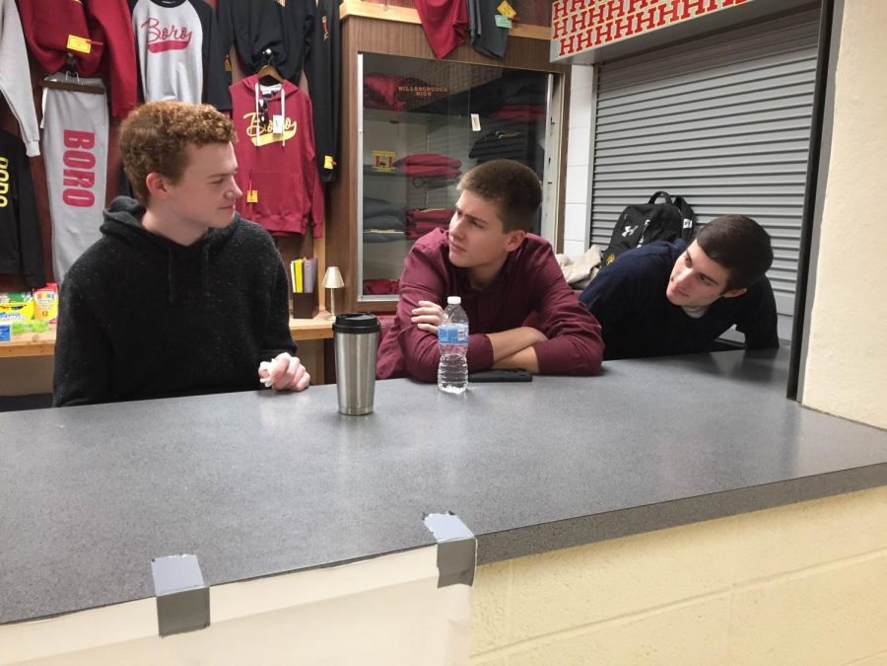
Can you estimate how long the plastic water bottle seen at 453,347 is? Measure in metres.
0.20

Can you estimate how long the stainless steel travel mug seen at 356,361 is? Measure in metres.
0.19

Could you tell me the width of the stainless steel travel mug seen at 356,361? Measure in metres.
0.07

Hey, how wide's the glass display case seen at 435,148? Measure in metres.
0.93

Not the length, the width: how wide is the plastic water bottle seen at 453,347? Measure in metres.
0.06

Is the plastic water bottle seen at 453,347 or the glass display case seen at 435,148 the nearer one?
plastic water bottle

